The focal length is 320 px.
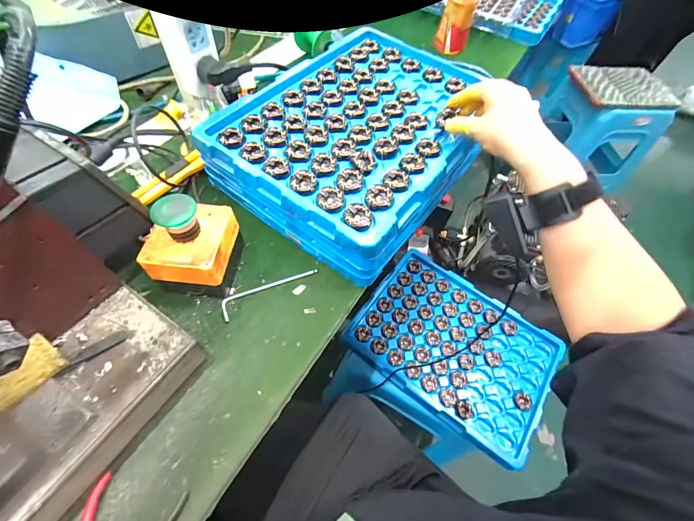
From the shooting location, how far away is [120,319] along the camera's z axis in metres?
0.283

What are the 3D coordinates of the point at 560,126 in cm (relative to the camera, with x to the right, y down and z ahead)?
(86.8, -54.2, 129.8)

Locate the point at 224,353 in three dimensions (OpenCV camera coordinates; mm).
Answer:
(-125, 95, 326)

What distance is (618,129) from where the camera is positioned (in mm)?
1142

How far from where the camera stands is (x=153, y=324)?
283 millimetres

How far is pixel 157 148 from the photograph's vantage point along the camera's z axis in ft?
1.504

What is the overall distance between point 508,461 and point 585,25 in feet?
5.889

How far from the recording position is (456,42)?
0.680m

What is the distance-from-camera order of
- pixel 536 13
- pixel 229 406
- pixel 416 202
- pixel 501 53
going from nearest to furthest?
pixel 229 406, pixel 416 202, pixel 501 53, pixel 536 13

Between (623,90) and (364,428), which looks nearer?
(364,428)

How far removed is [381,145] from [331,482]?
0.419 m

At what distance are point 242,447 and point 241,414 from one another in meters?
0.027

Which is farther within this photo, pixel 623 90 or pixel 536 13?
pixel 623 90

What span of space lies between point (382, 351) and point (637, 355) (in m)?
0.431

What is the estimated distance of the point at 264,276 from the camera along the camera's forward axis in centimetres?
36.9

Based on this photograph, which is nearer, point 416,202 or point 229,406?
point 229,406

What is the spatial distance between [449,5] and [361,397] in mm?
753

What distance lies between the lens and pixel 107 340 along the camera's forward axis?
273 mm

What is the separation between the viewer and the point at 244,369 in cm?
31.9

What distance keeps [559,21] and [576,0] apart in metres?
0.082

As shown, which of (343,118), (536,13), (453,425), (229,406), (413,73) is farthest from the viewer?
(536,13)

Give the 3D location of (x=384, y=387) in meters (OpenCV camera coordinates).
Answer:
(0.071, 0.240, 0.606)

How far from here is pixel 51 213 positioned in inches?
9.41
